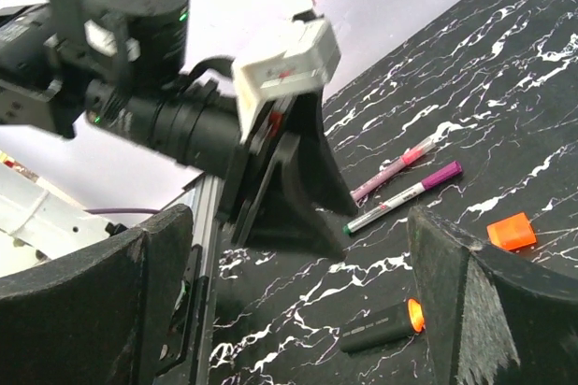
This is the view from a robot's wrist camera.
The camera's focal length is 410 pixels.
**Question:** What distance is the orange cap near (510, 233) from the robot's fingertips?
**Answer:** Close to 9.2 in.

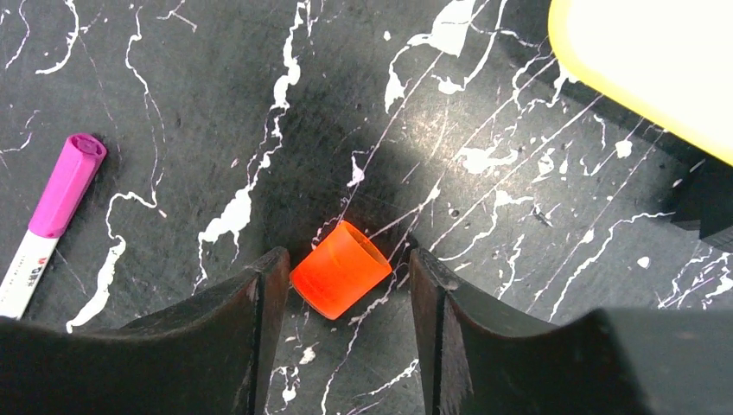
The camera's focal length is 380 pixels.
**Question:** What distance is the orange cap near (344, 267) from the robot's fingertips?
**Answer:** Close to 0.6 in.

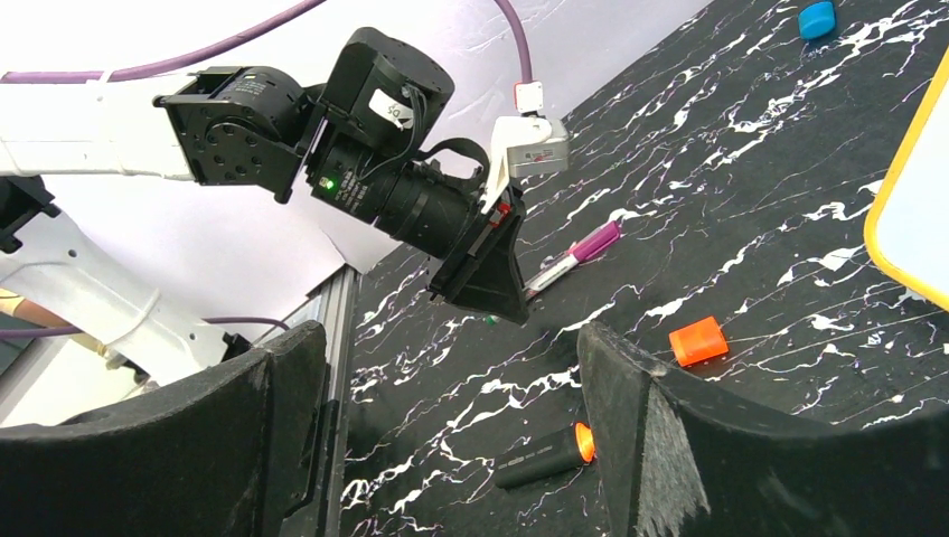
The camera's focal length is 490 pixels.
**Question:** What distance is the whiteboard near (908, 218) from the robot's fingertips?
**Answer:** Close to 10.0 in.

